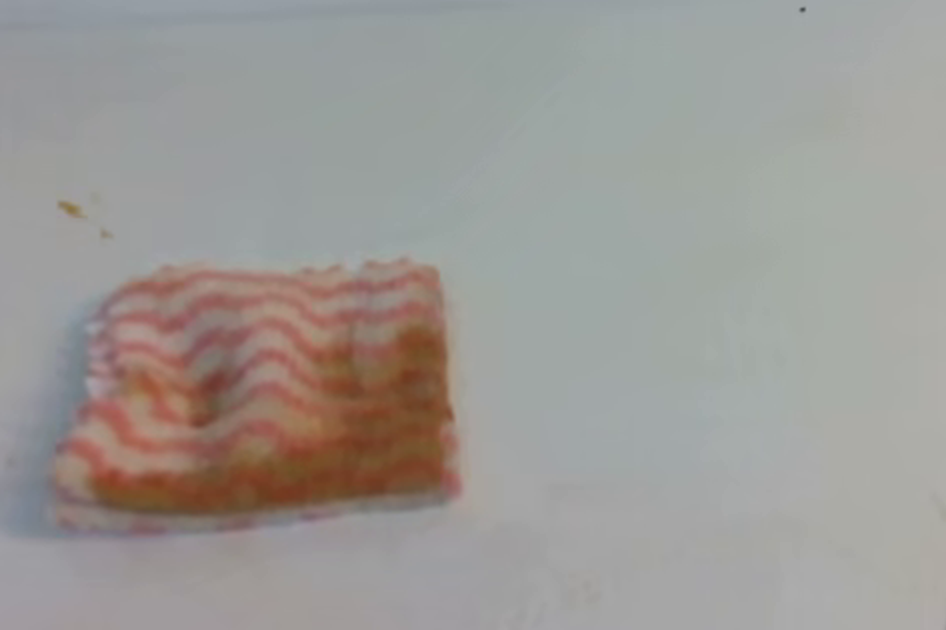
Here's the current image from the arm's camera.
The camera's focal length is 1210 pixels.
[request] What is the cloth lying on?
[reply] A pale, plain surface
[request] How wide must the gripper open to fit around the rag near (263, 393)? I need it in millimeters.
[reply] 105mm
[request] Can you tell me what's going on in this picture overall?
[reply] A folded, rumpled cloth with brownish-orange staining rests on a plain, pale surface. A few tiny specks are scattered nearby, and the rest of the surface is mostly bare. The picture is rather blurry.
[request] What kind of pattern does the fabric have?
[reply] It has wavy reddish-pink and white stripes.
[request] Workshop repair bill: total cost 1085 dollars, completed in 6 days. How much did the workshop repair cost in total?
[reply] The repair cost 1085 dollars in total.
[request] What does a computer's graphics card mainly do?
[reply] It processes and renders the images shown on the screen.
